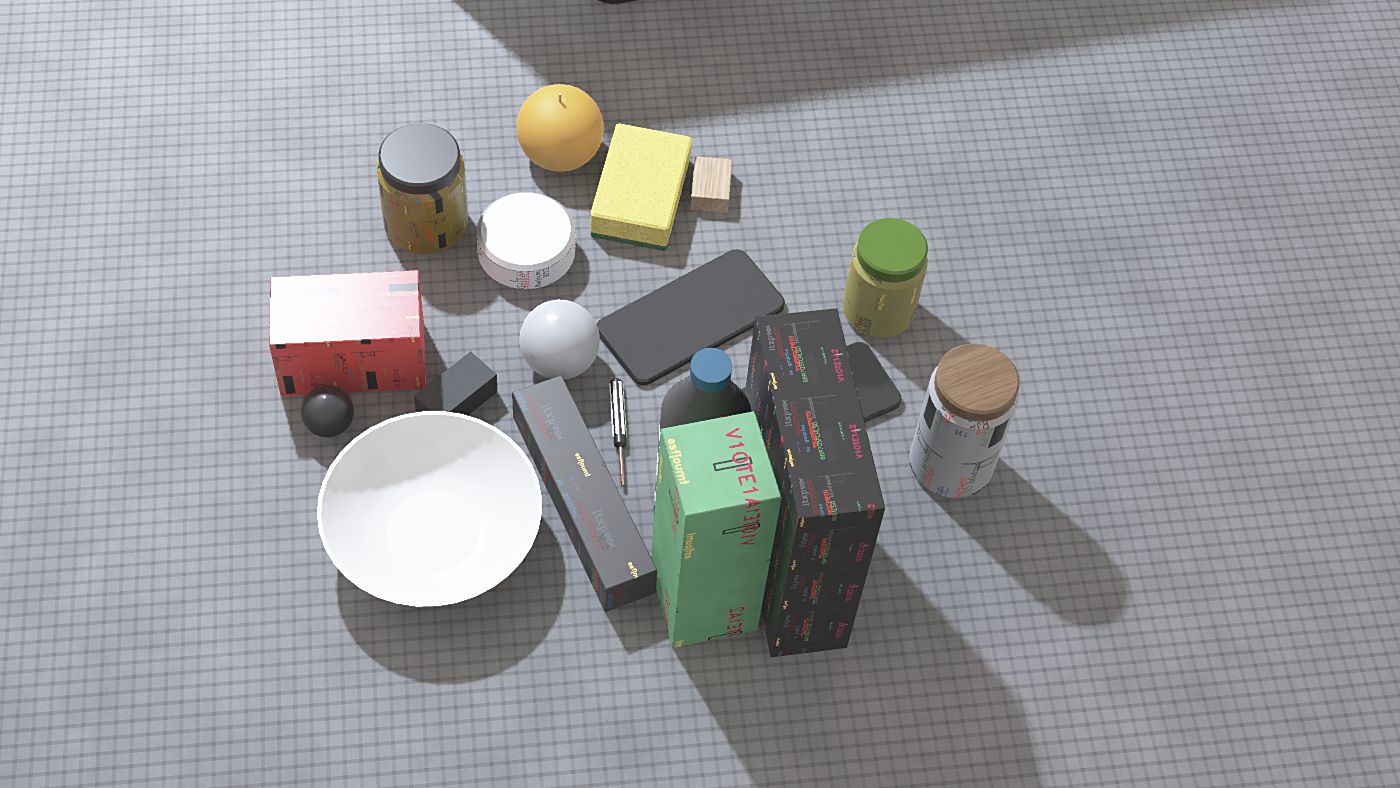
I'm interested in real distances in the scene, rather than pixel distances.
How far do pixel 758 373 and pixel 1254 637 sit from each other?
465 millimetres

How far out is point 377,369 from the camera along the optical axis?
1.640 metres

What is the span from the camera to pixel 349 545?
5.141 ft

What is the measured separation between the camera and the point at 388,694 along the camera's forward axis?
1.524 metres

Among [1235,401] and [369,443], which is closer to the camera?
[369,443]

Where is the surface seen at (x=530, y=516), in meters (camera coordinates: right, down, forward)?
(-0.133, 0.096, 1.573)

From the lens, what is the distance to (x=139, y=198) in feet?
5.778

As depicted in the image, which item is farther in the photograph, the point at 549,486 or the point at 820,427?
the point at 549,486

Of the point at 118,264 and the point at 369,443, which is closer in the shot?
the point at 369,443

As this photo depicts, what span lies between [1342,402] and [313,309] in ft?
2.859

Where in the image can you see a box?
[584, 494]

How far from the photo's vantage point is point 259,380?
1668 millimetres

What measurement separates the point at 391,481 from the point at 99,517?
232mm

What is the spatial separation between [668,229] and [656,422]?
0.593ft

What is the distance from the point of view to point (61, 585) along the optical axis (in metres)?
1.558

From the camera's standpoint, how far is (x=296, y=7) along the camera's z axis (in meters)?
1.890

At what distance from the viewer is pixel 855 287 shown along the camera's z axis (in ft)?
5.520

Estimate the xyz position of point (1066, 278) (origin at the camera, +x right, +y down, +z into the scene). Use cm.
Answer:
(32.4, -10.2, 177.0)
